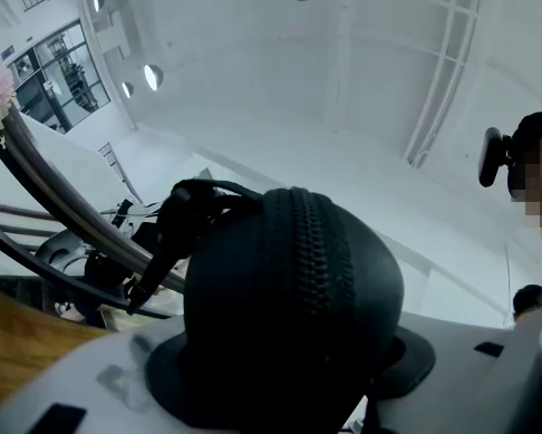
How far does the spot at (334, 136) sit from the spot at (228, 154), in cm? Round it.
approximately 144 cm

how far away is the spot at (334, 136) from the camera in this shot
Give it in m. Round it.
approximately 2.10 m

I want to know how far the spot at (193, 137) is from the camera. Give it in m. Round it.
approximately 2.56 m

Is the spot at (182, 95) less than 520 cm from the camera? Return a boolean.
true

